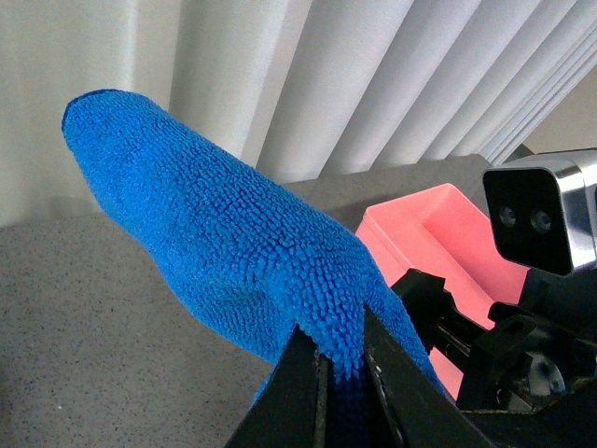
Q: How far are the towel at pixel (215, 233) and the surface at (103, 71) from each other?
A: about 35.5 cm
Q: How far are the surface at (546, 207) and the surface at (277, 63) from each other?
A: about 37.7 cm
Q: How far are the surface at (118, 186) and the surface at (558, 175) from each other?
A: about 16.2 cm
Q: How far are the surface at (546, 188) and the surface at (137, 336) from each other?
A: about 40.7 cm
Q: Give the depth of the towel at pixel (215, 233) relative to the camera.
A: about 10.2 cm
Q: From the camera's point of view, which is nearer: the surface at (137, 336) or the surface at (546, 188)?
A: the surface at (546, 188)
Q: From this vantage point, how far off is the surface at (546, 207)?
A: about 14.5 cm
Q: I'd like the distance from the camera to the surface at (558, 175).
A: about 13.9 cm
